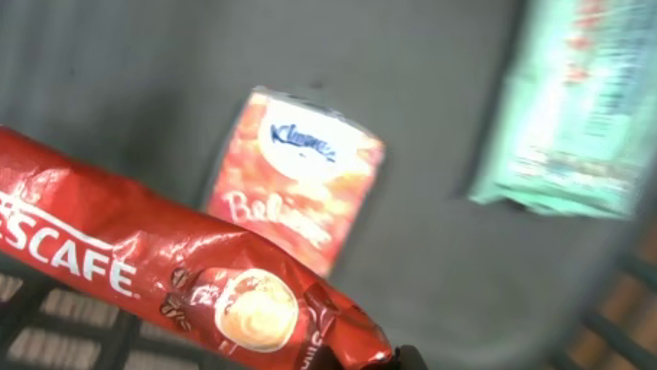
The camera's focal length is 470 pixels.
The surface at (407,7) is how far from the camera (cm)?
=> Estimated at 19.2 centimetres.
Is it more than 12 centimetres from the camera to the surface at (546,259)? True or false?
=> True.
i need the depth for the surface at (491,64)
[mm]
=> 202 millimetres.
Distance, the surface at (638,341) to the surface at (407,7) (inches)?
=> About 7.4 inches.
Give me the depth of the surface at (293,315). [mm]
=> 90 millimetres.
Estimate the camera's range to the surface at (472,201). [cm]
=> Roughly 22.1 centimetres from the viewpoint.
